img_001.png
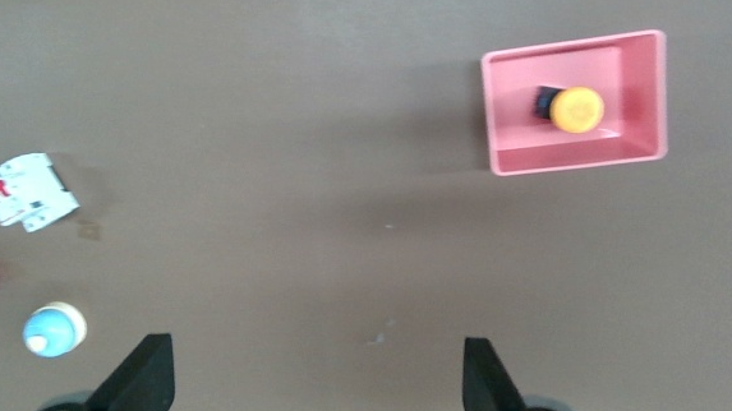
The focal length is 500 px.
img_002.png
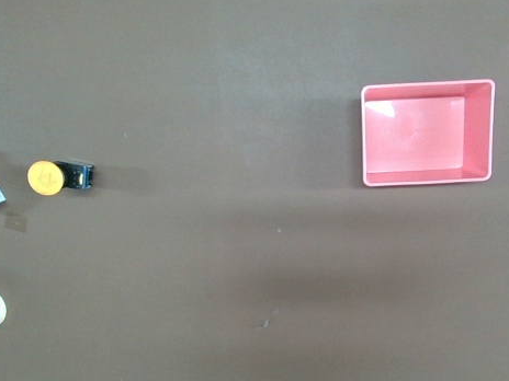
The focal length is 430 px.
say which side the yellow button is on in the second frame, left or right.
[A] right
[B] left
B
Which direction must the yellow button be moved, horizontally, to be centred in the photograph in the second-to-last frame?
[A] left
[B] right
A
